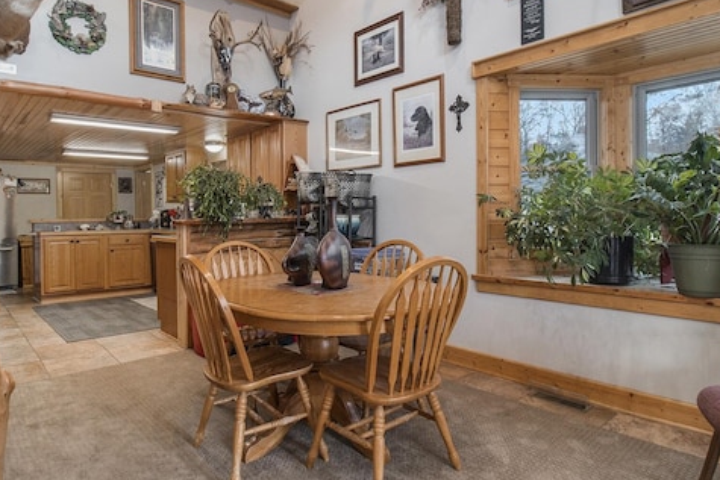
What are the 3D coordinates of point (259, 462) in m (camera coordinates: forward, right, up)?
(1.94, -0.44, -0.98)

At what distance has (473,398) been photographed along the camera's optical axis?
2.65 meters

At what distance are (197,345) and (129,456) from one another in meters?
1.54

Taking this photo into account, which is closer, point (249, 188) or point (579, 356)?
point (579, 356)

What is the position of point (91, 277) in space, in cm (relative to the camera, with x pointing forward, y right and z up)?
(599, -371, -52)

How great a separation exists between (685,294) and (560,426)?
927 millimetres

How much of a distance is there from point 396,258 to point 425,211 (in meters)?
0.59

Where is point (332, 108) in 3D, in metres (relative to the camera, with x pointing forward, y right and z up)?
(4.26, -0.27, 1.28)

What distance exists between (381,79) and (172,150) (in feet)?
12.2

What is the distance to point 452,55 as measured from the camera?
327 cm

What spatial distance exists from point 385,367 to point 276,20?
414cm

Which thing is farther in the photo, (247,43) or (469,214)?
(247,43)

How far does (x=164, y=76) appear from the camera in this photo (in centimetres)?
392

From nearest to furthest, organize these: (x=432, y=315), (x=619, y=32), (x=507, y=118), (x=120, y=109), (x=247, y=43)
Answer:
(x=432, y=315) → (x=619, y=32) → (x=507, y=118) → (x=120, y=109) → (x=247, y=43)

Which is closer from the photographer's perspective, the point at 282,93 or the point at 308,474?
the point at 308,474

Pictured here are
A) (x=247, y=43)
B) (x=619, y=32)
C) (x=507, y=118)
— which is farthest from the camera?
(x=247, y=43)

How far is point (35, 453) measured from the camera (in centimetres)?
201

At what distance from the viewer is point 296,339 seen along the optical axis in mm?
3798

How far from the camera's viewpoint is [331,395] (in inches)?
72.9

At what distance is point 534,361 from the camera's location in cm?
289

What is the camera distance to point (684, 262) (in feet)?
7.51

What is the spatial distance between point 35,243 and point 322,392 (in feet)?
19.3

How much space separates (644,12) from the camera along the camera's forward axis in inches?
93.3
